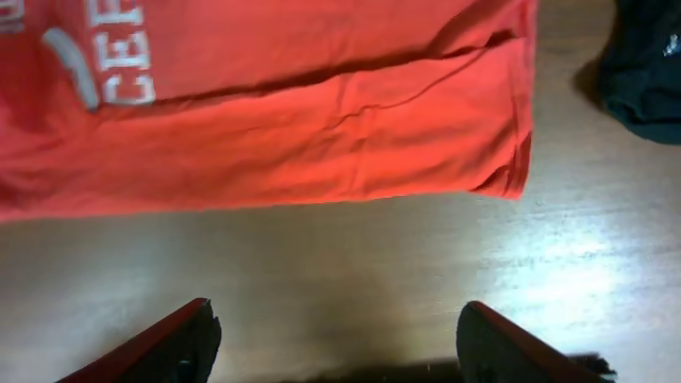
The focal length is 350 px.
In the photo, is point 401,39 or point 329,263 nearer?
point 401,39

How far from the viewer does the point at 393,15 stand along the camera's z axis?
1.012ft

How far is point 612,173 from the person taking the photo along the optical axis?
0.323 metres

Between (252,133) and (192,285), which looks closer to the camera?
(252,133)

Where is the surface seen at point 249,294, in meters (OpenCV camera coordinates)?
(-0.102, 0.120, 0.400)

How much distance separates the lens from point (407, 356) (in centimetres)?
39.4

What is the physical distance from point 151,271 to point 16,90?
0.237m

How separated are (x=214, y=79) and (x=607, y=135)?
376 mm

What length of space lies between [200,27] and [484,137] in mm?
291

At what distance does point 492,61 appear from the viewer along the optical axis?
0.308 meters

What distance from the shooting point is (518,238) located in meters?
0.347

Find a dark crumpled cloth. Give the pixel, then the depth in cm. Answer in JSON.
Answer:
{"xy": [649, 73], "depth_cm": 28.2}

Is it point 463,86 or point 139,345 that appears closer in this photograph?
point 139,345

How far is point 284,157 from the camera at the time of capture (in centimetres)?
35.1

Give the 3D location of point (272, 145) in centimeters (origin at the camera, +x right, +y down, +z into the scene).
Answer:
(-6.5, -4.6, 35.1)

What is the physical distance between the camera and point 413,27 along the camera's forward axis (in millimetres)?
310

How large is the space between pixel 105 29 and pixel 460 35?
1.126 feet

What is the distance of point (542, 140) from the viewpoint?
12.71 inches
